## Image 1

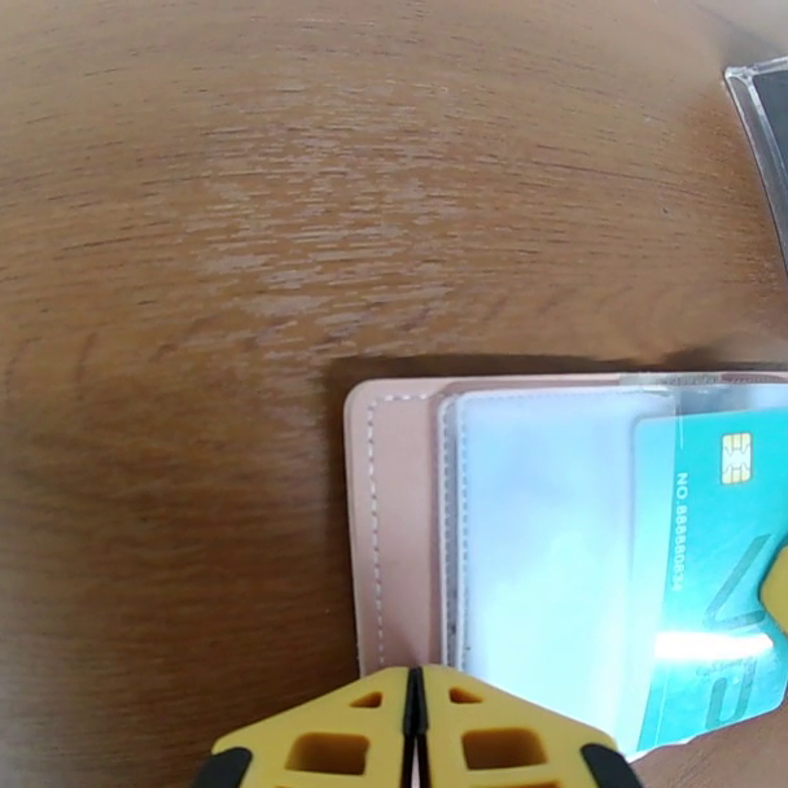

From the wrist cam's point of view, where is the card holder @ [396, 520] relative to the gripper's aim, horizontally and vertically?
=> Left by 0.7 centimeters, up by 2.8 centimeters
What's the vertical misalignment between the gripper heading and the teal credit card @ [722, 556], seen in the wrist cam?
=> Up by 1.1 centimeters
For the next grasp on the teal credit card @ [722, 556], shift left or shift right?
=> Right
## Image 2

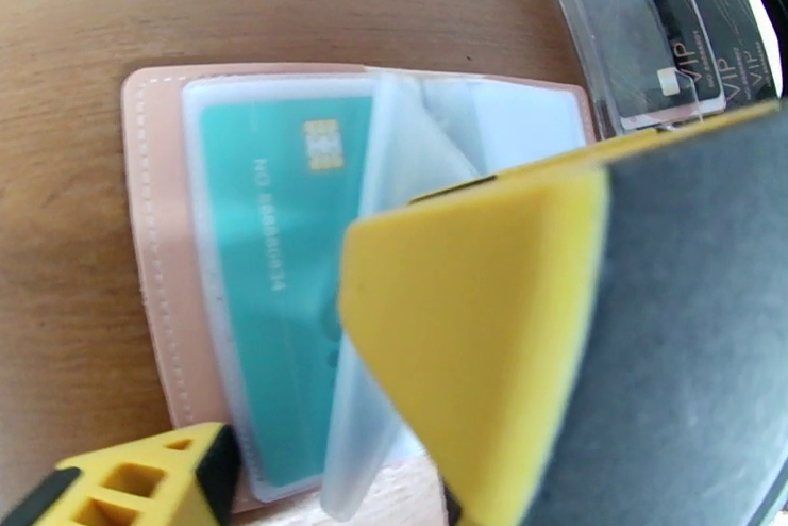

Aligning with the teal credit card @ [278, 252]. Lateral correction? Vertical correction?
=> Left by 1.7 centimeters, up by 3.2 centimeters
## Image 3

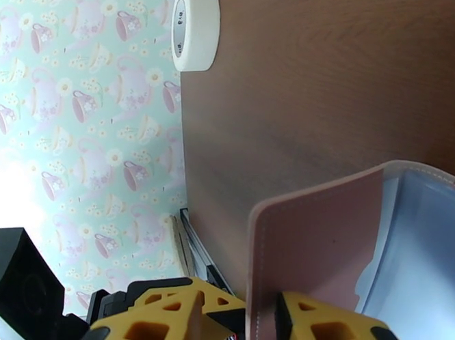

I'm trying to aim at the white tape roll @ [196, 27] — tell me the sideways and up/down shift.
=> Left by 6.0 centimeters, up by 7.1 centimeters
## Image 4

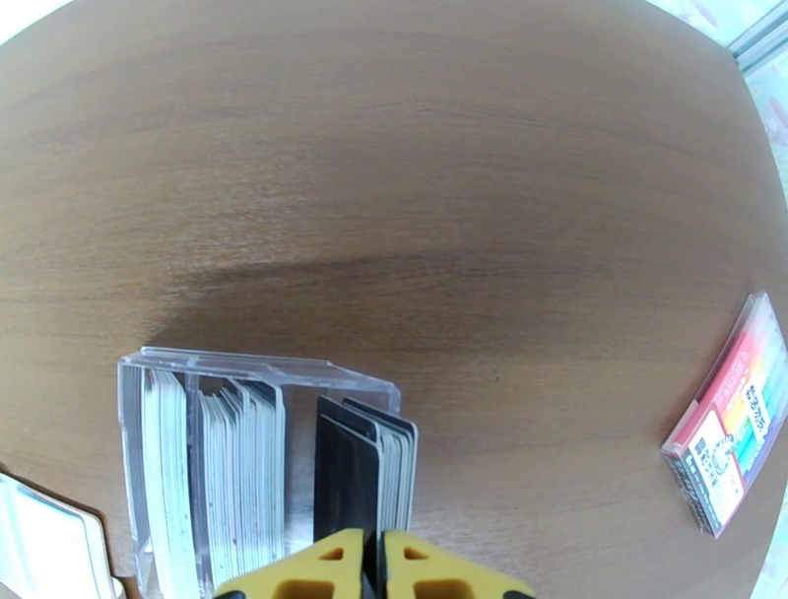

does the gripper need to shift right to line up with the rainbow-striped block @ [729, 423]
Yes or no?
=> Yes
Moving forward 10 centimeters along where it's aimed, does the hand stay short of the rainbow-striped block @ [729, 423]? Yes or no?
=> No
